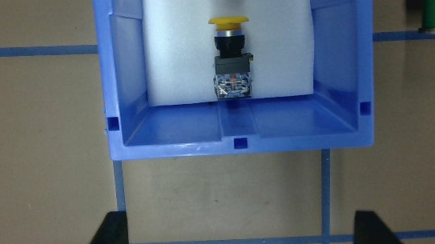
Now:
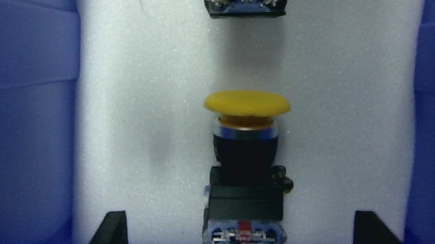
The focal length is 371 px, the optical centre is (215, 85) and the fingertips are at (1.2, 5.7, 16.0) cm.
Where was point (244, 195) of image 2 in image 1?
[231, 62]
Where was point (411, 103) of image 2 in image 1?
[310, 16]
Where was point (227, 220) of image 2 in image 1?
[225, 74]
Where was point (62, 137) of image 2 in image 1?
[141, 47]
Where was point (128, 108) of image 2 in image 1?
[170, 32]
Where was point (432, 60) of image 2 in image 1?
out of view
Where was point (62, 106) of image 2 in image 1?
[139, 32]
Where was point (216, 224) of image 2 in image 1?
[220, 77]
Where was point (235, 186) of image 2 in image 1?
[227, 58]
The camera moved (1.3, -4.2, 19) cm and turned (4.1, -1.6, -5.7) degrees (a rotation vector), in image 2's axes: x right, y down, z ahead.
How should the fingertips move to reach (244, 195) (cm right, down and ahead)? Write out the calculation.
In image 1: (231, 62)
Lens distortion: small
With the camera's turn undone = (231, 62) rotated by (-4.1, 1.6, 5.7) degrees = (242, 91)
Shift in y = 91 - 195 = -104 px
Pixels from centre = 91 - 85 = 6 px
Depth = (focal length · move down - pixels from centre · move ahead) / shift = (371 · (-4.2) - 6 · 19) / (-104) = (-1558.2 - 114) / (-104) = -1672.2 / (-104) = 16.1 cm
Right of the camera = (x - centre x) · depth / focal length = (244 - 215) · 16.1 / 371 = 1.3 cm
Down from the camera = (y - centre y) · depth / focal length = (195 - 85) · 16.1 / 371 = 4.8 cm
From the fingertips = (right, down, depth) - fingertips = (1.3, 4.8, 16.1) - (1.2, 5.7, 16.0) = (0.1, -0.9, 0.1) cm
Is that point where the fingertips would close? yes
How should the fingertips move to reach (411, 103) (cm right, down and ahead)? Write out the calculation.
In image 1: (310, 16)
Lens distortion: small
With the camera's turn undone = (310, 16) rotated by (-4.1, 1.6, 5.7) degrees = (325, 53)
Shift in x = 325 - 411 = -86 px
Pixels from centre = 325 - 215 = 110 px
Depth = (focal length · move right - pixels from centre · move ahead) / shift = (371 · 1.3 - 110 · 19) / (-86) = (482.3 - 2090) / (-86) = -1607.7 / (-86) = 18.7 cm
Right of the camera = (x - centre x) · depth / focal length = (411 - 215) · 18.7 / 371 = 9.9 cm
Down from the camera = (y - centre y) · depth / focal length = (103 - 85) · 18.7 / 371 = 0.9 cm
From the fingertips = (right, down, depth) - fingertips = (9.9, 0.9, 18.7) - (1.2, 5.7, 16.0) = (8.7, -4.8, 2.7) cm
Is that point where the fingertips would close? no
